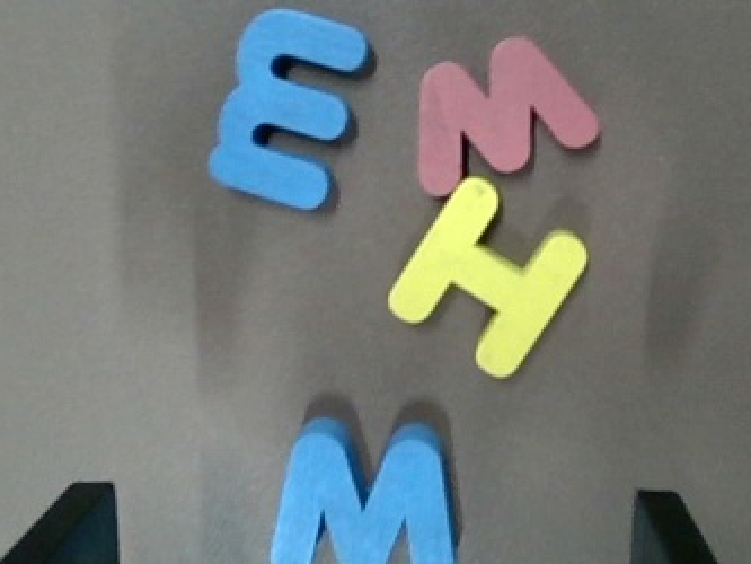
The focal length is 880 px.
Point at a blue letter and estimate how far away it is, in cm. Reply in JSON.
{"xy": [325, 497], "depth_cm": 17.9}
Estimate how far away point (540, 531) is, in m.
0.18
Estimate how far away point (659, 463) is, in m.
0.18
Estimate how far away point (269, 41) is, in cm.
16.8
